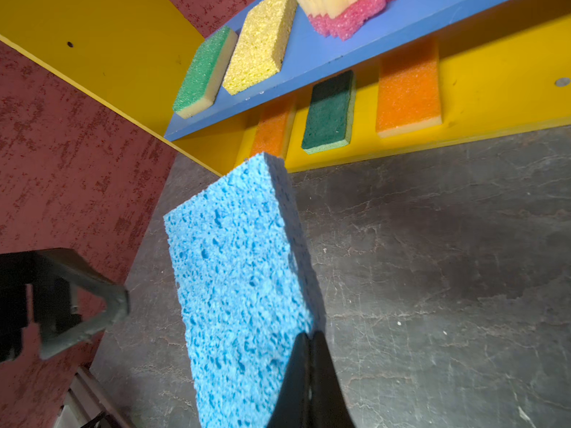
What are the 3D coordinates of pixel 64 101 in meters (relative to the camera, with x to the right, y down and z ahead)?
(-0.502, -0.242, 0.599)

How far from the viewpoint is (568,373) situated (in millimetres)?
153

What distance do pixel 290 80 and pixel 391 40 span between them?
9.2 centimetres

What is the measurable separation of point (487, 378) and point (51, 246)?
0.780 meters

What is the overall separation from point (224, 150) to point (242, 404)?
1.373 feet

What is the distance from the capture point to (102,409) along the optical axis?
487 mm

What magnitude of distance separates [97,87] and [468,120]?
44.2cm

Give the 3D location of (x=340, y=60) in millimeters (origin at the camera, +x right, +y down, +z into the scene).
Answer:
(46, -118, 195)

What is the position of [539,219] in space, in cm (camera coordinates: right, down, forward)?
(21.3, 0.5, 18.7)

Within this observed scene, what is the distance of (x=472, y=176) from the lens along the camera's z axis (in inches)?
9.03

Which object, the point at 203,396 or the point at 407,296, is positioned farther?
the point at 407,296

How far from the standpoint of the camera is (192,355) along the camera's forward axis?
129 millimetres

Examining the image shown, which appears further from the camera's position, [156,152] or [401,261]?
[156,152]

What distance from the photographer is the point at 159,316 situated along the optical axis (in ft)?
1.590

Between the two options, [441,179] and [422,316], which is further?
[441,179]

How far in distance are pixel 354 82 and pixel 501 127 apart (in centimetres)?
19.8

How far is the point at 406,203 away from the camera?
0.860ft

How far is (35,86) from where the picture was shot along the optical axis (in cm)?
56.5

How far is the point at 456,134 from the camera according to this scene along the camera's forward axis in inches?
9.51

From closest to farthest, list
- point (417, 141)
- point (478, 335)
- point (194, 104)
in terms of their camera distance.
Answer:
1. point (478, 335)
2. point (417, 141)
3. point (194, 104)

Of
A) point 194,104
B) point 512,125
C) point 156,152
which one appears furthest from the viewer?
point 156,152

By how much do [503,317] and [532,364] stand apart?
3.1 cm

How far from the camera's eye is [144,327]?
1.648 ft
